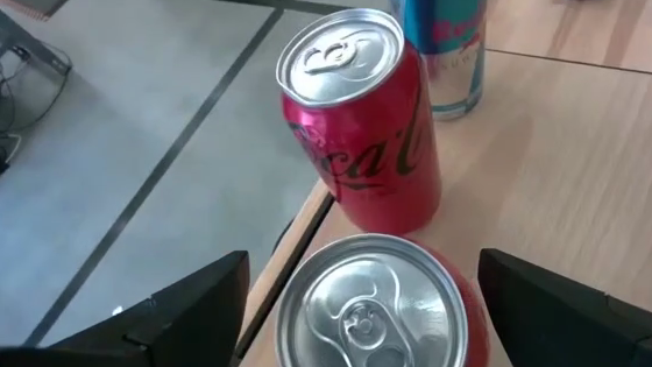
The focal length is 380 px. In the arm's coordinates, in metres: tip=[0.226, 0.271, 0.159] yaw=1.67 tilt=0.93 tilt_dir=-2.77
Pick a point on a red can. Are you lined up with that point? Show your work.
Red can: pixel (373, 338)
Going straight down, the gripper lands at: (368, 268)
Offset right in the image ≈ 0.005 m
Offset up in the image ≈ -0.023 m
Image right, in the arm's axes = (cos(yaw), sin(yaw)) = (cos(1.67), sin(1.67)) = (-0.099, 0.995)
Image up, in the arm's axes = (-sin(yaw), cos(yaw)) = (-0.995, -0.099)
Move = offset right × image right + offset up × image up = 0.005 × (-0.099, 0.995) + (-0.023) × (-0.995, -0.099) = (0.022, 0.007) m
New position = tip + move = (0.226, 0.271) + (0.022, 0.007) = (0.248, 0.278) m
Length of the move = √(0.022² + 0.007²) = 0.023 m
Lined up (within 0.02 m)? 0.023 ≥ 0.02, so no
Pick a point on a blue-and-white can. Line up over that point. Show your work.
Blue-and-white can: pixel (445, 48)
Going straight down, the gripper lands at: (368, 268)
Offset right in the image ≈ 0.038 m
Offset up in the image ≈ 0.143 m
Image right, in the arm's axes = (cos(yaw), sin(yaw)) = (cos(1.67), sin(1.67)) = (-0.099, 0.995)
Image up, in the arm's axes = (-sin(yaw), cos(yaw)) = (-0.995, -0.099)
Move = offset right × image right + offset up × image up = 0.038 × (-0.099, 0.995) + 0.143 × (-0.995, -0.099) = (-0.146, 0.024) m
New position = tip + move = (0.226, 0.271) + (-0.146, 0.024) = (0.080, 0.295) m
Length of the move = √((-0.146)² + 0.024²) = 0.148 m
Lined up before the move (within 0.02 m)? 0.148 ≥ 0.02, so no
